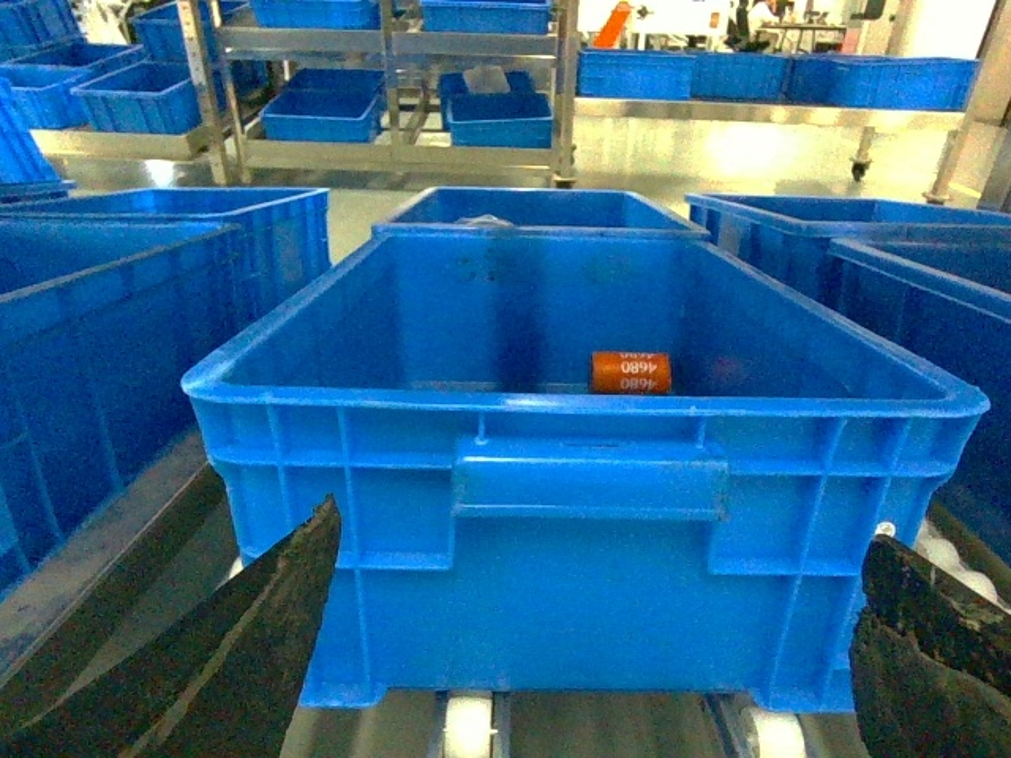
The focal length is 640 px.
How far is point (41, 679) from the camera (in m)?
0.313
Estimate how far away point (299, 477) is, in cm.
25.1
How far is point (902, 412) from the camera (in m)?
0.237
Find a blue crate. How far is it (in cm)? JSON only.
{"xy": [781, 236], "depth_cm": 71.0}
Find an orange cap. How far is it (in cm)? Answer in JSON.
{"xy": [616, 371], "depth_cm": 62.5}
